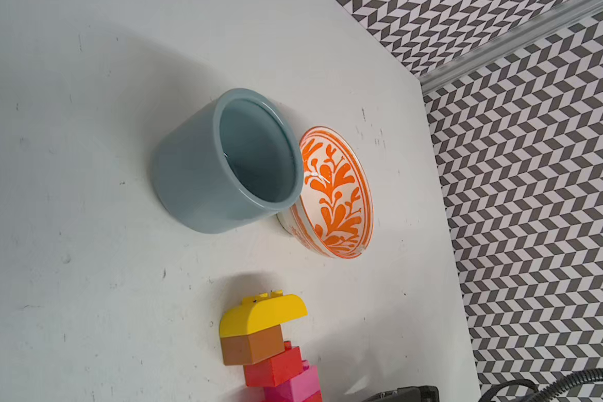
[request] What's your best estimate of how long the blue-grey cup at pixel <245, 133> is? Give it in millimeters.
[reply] 102
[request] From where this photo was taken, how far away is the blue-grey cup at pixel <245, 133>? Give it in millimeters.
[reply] 249
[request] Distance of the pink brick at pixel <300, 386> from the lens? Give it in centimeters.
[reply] 27.6
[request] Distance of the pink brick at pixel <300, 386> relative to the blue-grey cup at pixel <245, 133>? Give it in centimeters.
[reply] 18.7
